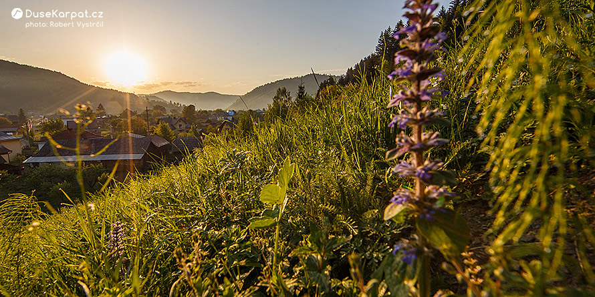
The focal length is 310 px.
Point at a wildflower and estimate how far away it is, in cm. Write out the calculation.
Position in the image: (116, 239)
Endpoints: (115, 257), (117, 221)
Span in the image = √((117 - 115)² + (257 - 221)²) = 36 px
True span ≈ 8.0 cm
Distance = focal length × true span / span in the image = 310 × 8.0 / 36 = 68.9 cm
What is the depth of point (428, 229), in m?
0.571
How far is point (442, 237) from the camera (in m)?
0.570
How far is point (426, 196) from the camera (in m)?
0.579
